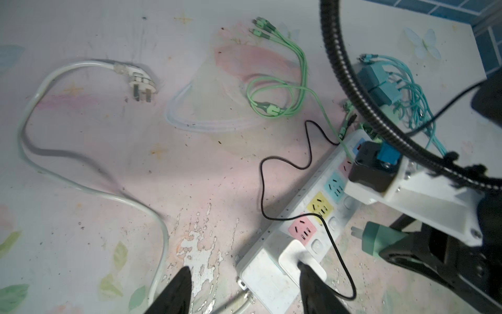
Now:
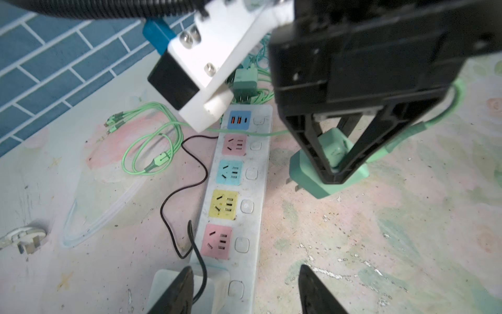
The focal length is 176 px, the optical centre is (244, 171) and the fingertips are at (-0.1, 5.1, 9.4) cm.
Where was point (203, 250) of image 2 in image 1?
[290, 228]
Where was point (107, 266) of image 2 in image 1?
[199, 170]
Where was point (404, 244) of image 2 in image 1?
[388, 313]
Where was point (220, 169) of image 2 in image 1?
[330, 178]
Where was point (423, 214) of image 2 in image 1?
[408, 306]
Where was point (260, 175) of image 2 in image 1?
[353, 209]
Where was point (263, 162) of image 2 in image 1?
[359, 201]
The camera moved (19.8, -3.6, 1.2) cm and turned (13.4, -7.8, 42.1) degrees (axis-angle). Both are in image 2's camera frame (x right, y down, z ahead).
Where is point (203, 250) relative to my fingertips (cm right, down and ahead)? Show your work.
Same point in image 1: (290, 228)
Lens distortion: small
With the camera's turn undone = (290, 228) rotated by (-13.4, 7.8, -42.1) degrees = (366, 215)
Shift in x = 366 - 203 = 163 px
Pixels from centre = 366 - 244 = 122 px
Depth = (focal length · move right - pixels from centre · move ahead) / shift = (176 · 19.8 - 122 · 1.2) / 163 = (3484.8 - 146.4) / 163 = 3338.4 / 163 = 20.5 cm
Right of the camera ≈ -4.7 cm
Down from the camera ≈ 8.5 cm
From the fingertips = (right, down, depth) - fingertips = (-4.7, 8.5, 20.5) - (-0.1, 5.1, 9.4) = (-4.6, 3.4, 11.1) cm
Between the fingers? no
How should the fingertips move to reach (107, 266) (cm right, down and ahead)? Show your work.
Same point in image 1: (199, 170)
Lens distortion: small
With the camera's turn undone = (199, 170) rotated by (-13.4, 7.8, -42.1) degrees = (246, 231)
Shift in x = 246 - 107 = 139 px
Pixels from centre = 246 - 244 = 2 px
Depth = (focal length · move right - pixels from centre · move ahead) / shift = (176 · 19.8 - 2 · 1.2) / 139 = (3484.8 - 2.4) / 139 = 3482.4 / 139 = 25.1 cm
Right of the camera ≈ -19.5 cm
Down from the camera ≈ 12.6 cm
From the fingertips = (right, down, depth) - fingertips = (-19.5, 12.6, 25.1) - (-0.1, 5.1, 9.4) = (-19.4, 7.5, 15.7) cm
Between the fingers? no
